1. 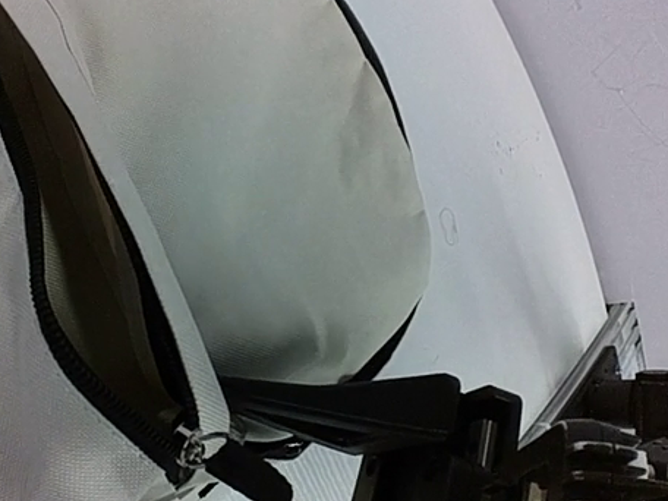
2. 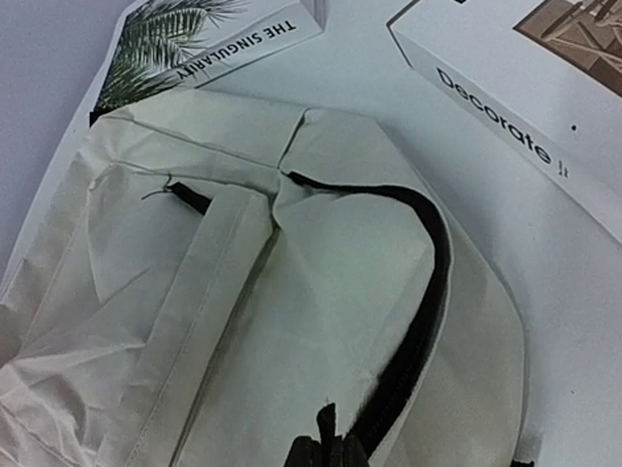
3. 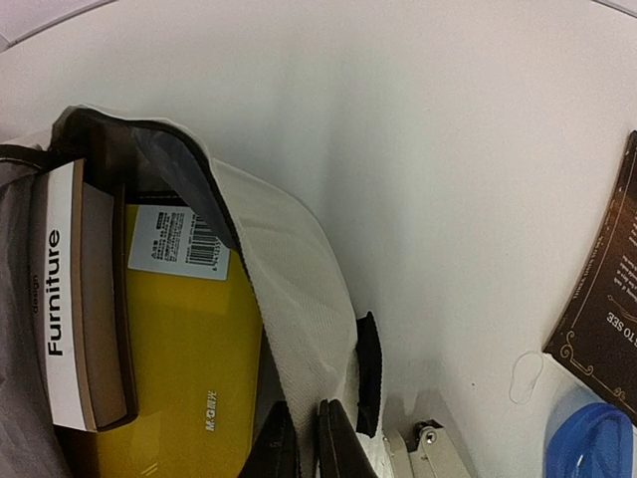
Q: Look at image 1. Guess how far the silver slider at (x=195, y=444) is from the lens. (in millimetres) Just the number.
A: 124
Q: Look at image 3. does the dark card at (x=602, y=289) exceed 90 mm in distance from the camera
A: yep
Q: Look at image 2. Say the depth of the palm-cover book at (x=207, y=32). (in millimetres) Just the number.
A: 367
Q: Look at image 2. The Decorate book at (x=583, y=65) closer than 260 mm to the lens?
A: yep
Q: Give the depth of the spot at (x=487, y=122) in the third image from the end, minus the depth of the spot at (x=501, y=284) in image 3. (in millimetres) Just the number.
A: 351
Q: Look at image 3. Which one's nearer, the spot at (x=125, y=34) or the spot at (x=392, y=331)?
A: spot at (x=392, y=331)
